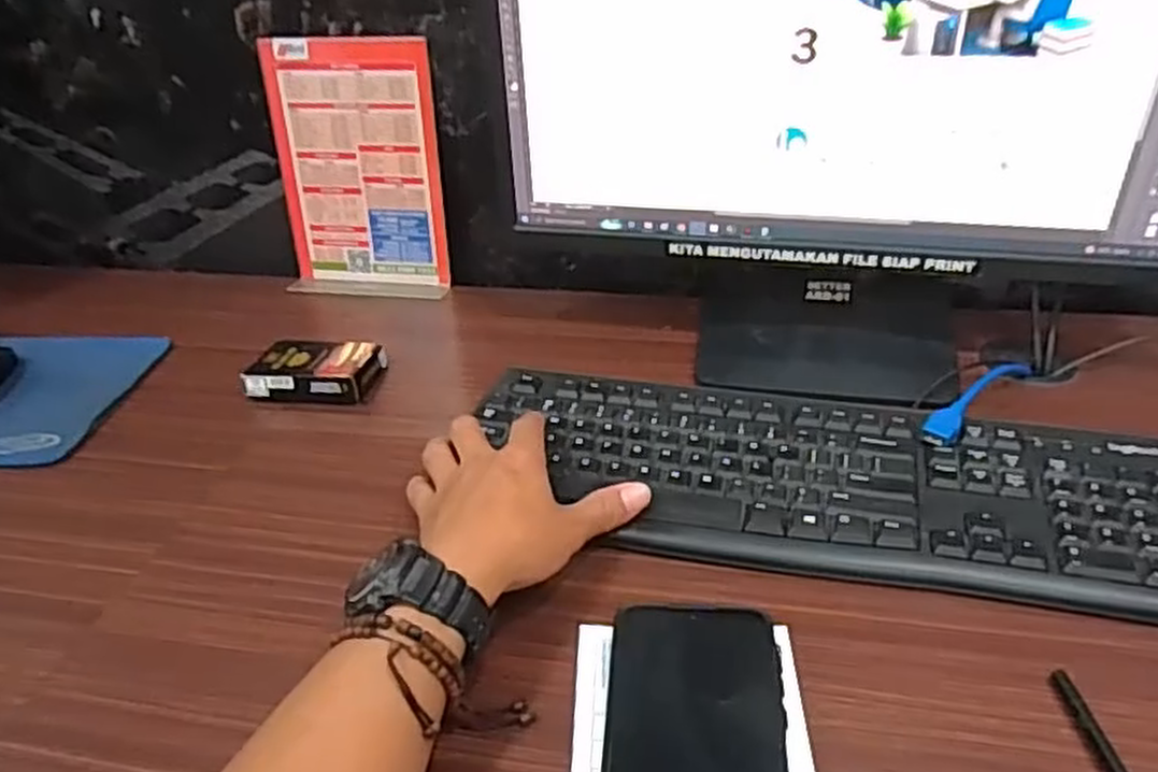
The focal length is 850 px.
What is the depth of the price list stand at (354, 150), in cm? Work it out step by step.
Opposite edges: (342, 37), (367, 295)
Physical size ≈ 22.9 cm
Apparent size = √((367 − 342)² + (295 − 37)²) = 259 px
Distance from the camera = focal length × physical size / apparent size = 850 × 22.9 / 259 = 75.2 cm
